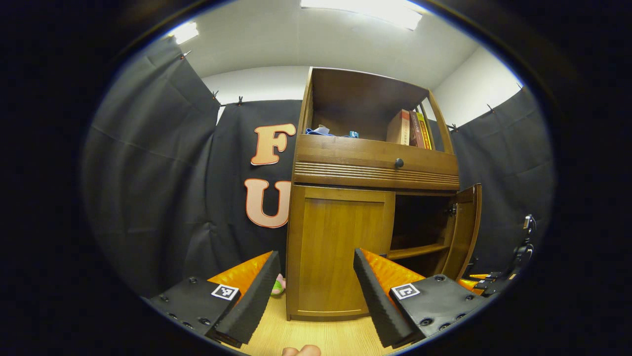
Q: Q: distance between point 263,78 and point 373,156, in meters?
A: It's about 1.581 meters.
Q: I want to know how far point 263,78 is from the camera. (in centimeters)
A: Approximately 126.1 centimeters.
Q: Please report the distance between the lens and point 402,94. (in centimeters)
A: Estimated at 60.8 centimeters.
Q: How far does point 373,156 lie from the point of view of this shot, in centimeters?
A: 39.3 centimeters.
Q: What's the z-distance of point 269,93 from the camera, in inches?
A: About 45.3 inches.
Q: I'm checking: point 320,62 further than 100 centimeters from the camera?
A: yes
